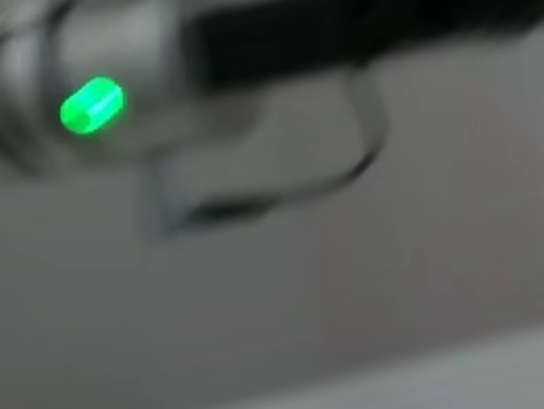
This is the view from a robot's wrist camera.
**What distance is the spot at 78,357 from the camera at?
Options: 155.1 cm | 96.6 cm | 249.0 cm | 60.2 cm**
96.6 cm

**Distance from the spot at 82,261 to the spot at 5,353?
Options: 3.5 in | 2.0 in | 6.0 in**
3.5 in

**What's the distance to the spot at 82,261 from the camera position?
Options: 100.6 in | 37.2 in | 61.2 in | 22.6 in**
37.2 in

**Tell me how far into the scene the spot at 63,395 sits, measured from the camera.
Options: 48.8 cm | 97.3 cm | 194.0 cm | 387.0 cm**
97.3 cm

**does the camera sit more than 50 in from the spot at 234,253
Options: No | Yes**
No

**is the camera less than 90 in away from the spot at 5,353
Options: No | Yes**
Yes

